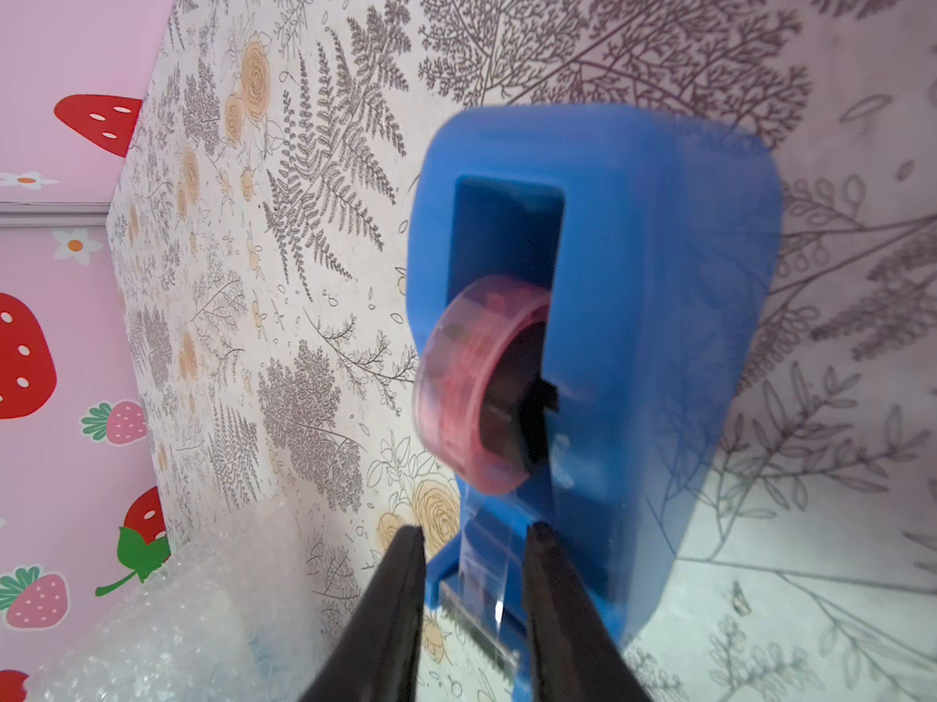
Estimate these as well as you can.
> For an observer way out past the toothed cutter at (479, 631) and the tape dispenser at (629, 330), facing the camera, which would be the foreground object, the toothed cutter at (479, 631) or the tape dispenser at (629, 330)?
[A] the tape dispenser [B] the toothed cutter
[B] the toothed cutter
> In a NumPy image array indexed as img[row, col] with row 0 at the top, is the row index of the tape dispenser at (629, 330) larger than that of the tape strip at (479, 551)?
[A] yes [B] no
[B] no
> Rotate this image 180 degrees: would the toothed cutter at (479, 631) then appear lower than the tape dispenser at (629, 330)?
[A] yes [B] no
[B] no
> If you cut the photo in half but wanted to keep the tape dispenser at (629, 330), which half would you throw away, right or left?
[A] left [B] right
[A] left
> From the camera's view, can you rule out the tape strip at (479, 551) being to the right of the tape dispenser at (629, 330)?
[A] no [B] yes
[B] yes
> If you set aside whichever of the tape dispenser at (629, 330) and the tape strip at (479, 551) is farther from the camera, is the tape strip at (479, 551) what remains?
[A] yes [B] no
[B] no
